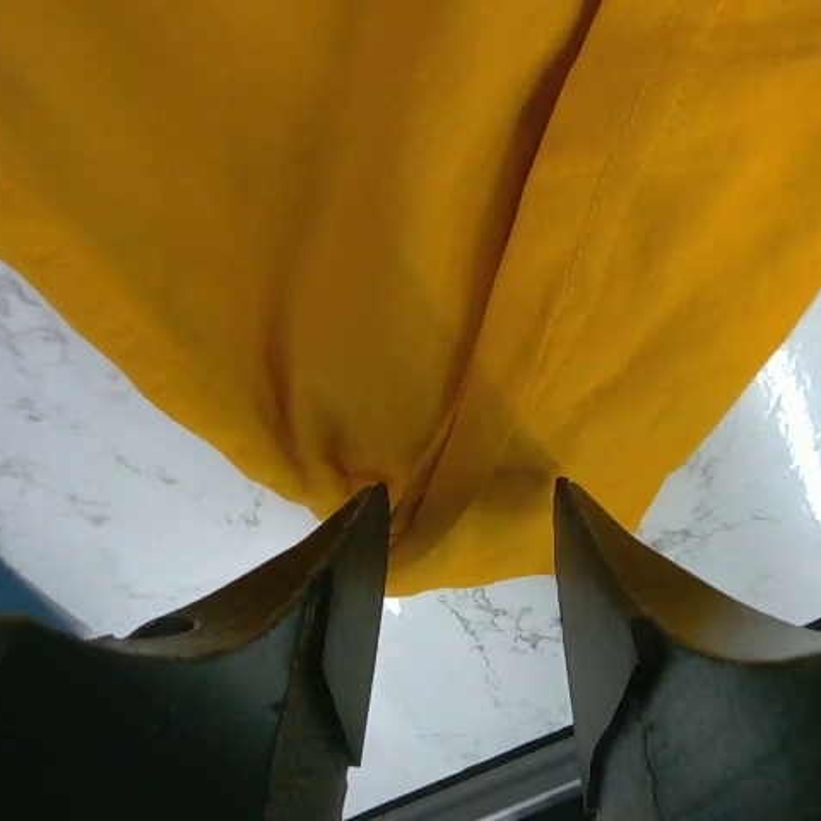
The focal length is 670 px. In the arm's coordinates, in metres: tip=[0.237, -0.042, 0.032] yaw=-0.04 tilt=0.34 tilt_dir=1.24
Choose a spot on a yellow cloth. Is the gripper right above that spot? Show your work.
Yellow cloth: pixel (460, 252)
Spot straight below the gripper: (464, 463)
Offset right in the image ≈ 0.001 m
Offset up in the image ≈ 0.050 m
Image right, in the arm's axes = (cos(yaw), sin(yaw)) = (cos(-0.04), sin(-0.04)) = (0.999, -0.040)
Image up, in the arm's axes = (-sin(yaw), cos(yaw)) = (0.040, 0.999)
Move = offset right × image right + offset up × image up = 0.001 × (0.999, -0.040) + 0.050 × (0.040, 0.999) = (0.003, 0.050) m
New position = tip + move = (0.237, -0.042) + (0.003, 0.050) = (0.240, 0.008) m
Length of the move = √(0.003² + 0.050²) = 0.050 m
Lined up (within 0.02 m)? 0.050 ≥ 0.02, so no
